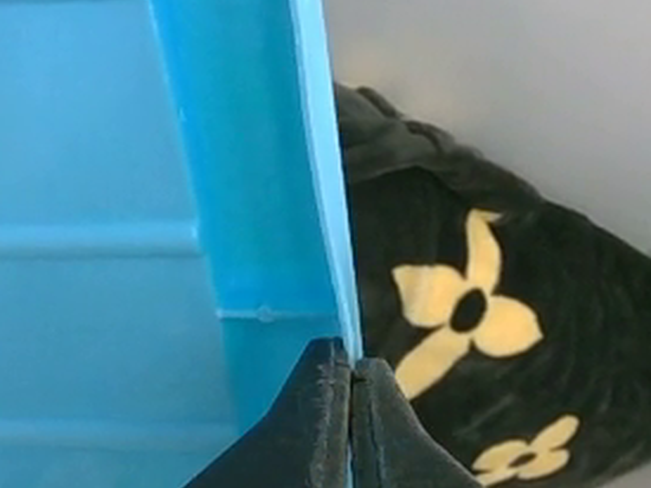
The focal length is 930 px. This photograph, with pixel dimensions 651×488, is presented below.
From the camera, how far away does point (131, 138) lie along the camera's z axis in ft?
0.497

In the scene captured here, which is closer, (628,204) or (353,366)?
(353,366)

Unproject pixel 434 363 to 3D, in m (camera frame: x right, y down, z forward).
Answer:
(0.076, 0.083, 0.640)

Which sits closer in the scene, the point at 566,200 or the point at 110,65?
the point at 110,65

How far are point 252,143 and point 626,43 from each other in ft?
1.810

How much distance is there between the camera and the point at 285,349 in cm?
16.0

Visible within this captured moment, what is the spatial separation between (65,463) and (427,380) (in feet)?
1.594

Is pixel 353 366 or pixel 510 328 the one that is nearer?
pixel 353 366

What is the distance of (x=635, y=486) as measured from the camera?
93.4cm

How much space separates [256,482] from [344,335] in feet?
0.205

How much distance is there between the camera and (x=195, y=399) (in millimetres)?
169

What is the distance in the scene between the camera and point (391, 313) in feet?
1.963

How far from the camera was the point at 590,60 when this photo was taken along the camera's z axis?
65.1 cm

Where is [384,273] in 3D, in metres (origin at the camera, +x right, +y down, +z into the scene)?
(0.038, 0.019, 0.582)

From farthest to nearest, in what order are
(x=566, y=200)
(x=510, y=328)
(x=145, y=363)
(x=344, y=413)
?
(x=566, y=200) → (x=510, y=328) → (x=145, y=363) → (x=344, y=413)

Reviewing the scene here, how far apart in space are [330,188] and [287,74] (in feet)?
0.061

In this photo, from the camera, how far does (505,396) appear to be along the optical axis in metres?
0.688

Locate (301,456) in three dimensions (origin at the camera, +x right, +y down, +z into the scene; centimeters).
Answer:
(-0.2, 2.3, 9.8)

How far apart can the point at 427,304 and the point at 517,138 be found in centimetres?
19.5

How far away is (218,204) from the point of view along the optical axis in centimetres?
15.5

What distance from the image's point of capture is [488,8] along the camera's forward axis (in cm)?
58.8

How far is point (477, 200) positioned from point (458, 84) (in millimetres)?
88

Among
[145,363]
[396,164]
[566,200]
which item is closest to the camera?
[145,363]
